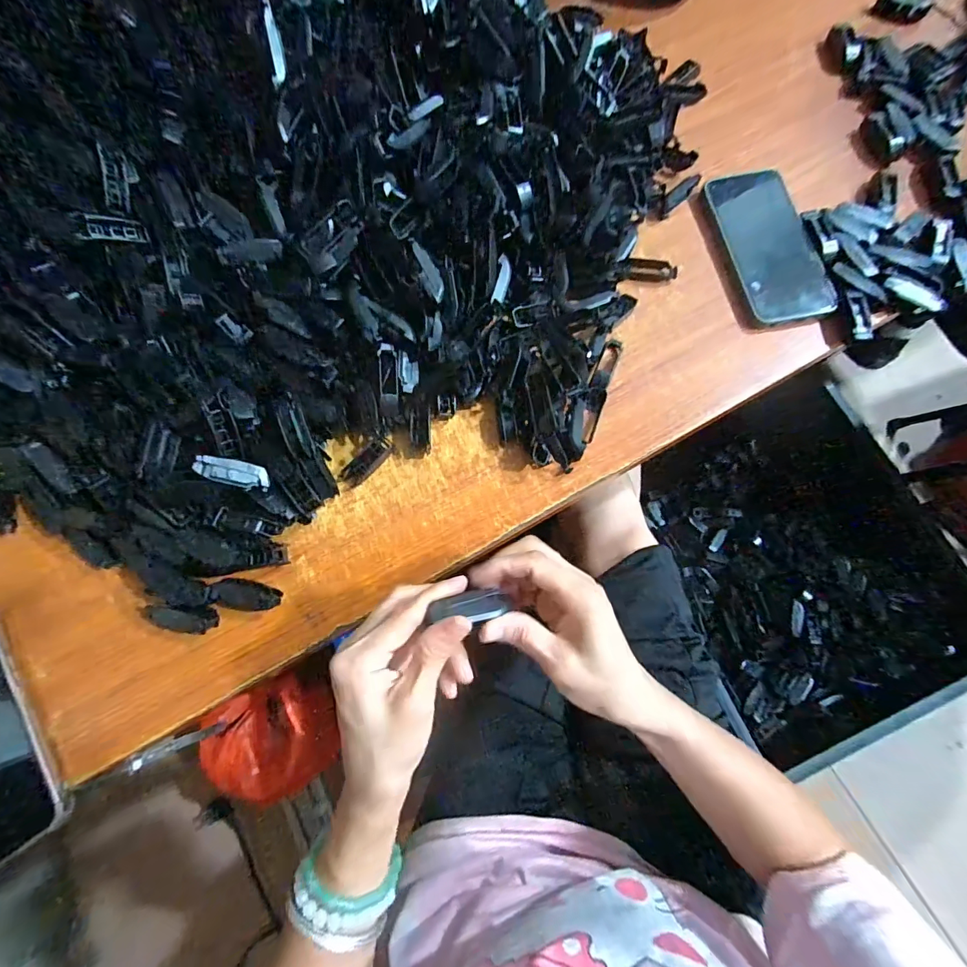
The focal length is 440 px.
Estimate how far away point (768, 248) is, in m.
0.398
